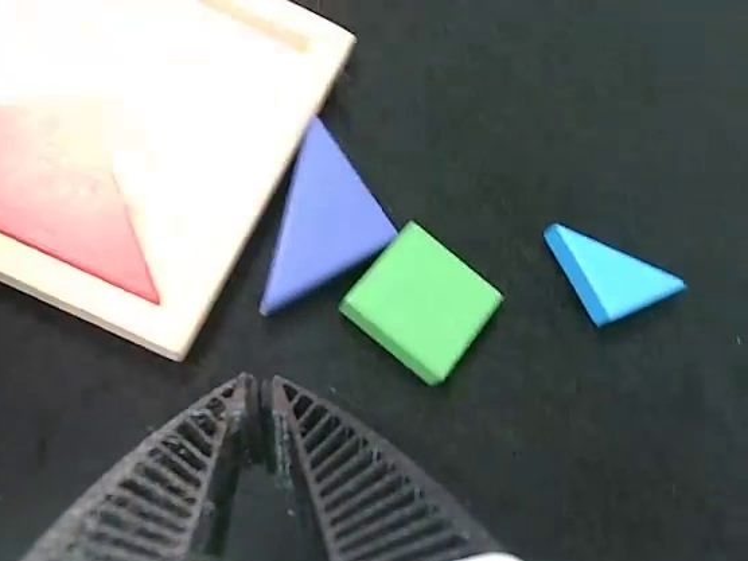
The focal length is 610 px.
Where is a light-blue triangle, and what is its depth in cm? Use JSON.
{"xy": [612, 277], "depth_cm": 19.4}
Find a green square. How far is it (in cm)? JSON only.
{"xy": [423, 300], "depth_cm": 17.5}
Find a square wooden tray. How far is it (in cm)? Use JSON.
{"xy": [250, 162], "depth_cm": 18.4}
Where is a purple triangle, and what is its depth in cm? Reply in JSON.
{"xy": [322, 215], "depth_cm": 17.8}
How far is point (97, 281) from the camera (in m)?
0.162
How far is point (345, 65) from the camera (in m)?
0.206
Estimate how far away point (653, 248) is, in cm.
21.0
